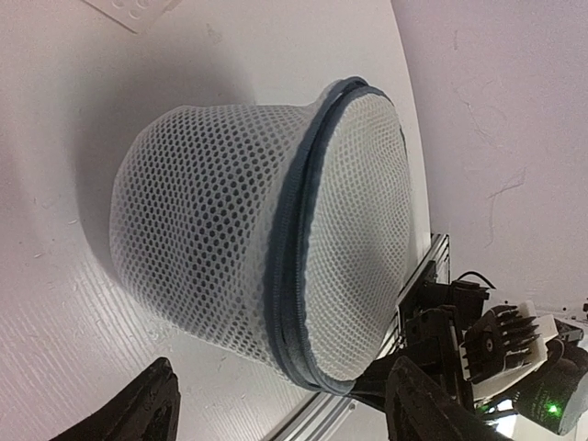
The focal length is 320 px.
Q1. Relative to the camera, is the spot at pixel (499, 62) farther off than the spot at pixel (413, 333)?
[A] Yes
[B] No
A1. [A] Yes

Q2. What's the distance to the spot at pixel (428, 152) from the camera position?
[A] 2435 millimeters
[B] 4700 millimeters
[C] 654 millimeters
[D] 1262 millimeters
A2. [C] 654 millimeters

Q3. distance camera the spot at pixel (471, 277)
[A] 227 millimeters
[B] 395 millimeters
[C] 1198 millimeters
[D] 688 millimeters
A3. [D] 688 millimeters

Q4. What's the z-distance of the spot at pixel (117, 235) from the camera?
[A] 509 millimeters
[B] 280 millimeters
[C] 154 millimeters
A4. [C] 154 millimeters

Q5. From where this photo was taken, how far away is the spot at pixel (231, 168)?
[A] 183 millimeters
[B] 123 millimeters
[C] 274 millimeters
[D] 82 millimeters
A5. [B] 123 millimeters

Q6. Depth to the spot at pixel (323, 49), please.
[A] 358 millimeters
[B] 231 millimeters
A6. [A] 358 millimeters

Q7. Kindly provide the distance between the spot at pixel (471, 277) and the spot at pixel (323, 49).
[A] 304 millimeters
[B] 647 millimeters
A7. [B] 647 millimeters

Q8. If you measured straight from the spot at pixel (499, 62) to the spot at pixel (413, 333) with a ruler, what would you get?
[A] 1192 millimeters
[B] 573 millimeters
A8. [B] 573 millimeters

